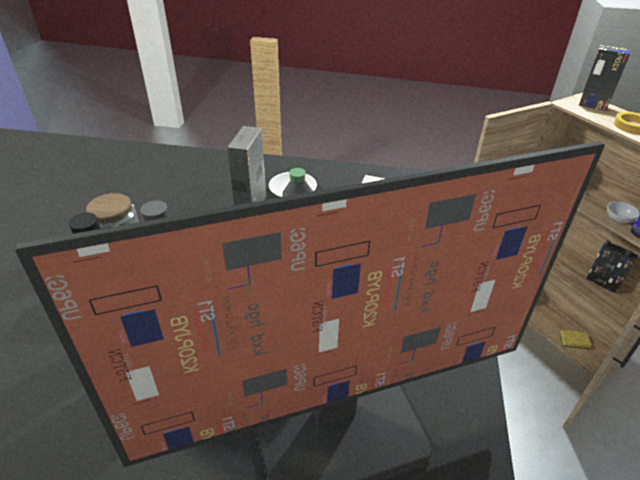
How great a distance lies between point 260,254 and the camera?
43.0 cm

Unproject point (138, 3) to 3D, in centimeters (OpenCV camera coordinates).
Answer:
(-103.6, -134.9, 278.7)

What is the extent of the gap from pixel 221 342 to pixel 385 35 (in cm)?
378.2

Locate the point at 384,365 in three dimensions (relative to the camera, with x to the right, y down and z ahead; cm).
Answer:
(8.0, 15.7, 61.0)

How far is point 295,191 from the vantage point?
914mm

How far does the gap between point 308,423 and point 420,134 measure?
9.300 feet

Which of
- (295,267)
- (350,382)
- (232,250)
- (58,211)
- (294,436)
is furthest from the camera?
(58,211)

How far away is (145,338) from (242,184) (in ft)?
1.85

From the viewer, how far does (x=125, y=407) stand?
0.50 meters

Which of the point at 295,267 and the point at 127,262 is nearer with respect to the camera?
the point at 127,262

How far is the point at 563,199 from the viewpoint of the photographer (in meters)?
0.52

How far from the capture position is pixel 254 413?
58.1 centimetres

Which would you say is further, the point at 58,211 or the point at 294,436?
the point at 58,211

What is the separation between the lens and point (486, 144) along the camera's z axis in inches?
61.47

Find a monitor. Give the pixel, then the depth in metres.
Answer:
[308, 310], 0.498 metres

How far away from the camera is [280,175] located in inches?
45.02

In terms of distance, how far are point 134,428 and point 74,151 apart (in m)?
0.96

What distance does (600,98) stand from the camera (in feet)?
5.02
